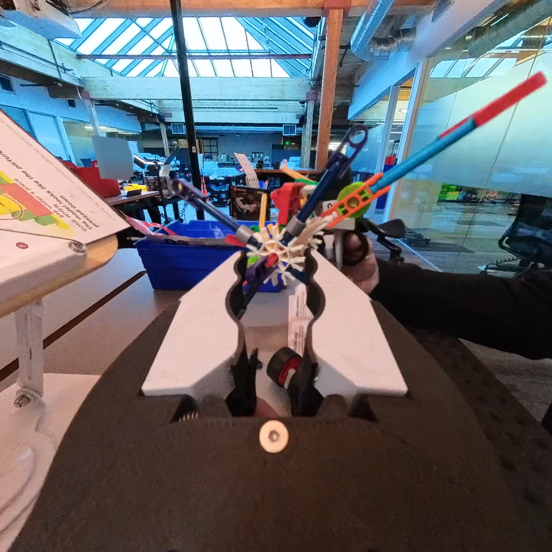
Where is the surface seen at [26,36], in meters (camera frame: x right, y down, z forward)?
(-4.371, -4.195, 4.064)

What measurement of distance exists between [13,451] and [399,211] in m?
4.556

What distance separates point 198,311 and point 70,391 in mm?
295

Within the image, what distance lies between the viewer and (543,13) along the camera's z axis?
7.406 feet

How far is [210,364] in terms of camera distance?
0.224ft

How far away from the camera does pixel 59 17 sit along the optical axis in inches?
116.19

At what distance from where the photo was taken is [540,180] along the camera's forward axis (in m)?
1.689

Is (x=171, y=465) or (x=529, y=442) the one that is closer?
(x=171, y=465)

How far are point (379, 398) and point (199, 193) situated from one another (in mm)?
138

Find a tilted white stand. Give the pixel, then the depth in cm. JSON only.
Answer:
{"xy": [44, 194], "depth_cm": 21.7}

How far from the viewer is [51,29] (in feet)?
9.990

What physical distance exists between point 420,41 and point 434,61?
51.0 centimetres

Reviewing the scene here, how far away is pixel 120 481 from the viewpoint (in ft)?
0.141

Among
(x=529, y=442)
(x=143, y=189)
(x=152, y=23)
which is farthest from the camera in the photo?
(x=152, y=23)

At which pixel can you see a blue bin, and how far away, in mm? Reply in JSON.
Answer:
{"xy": [185, 266], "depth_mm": 451}

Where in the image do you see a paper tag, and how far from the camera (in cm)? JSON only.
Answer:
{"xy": [298, 310], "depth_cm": 39.3}

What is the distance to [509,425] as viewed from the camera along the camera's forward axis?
222 mm

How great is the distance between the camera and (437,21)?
2889 mm

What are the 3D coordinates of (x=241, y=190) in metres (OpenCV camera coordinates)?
(-0.274, -0.691, 1.864)

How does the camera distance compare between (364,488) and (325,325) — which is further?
(325,325)
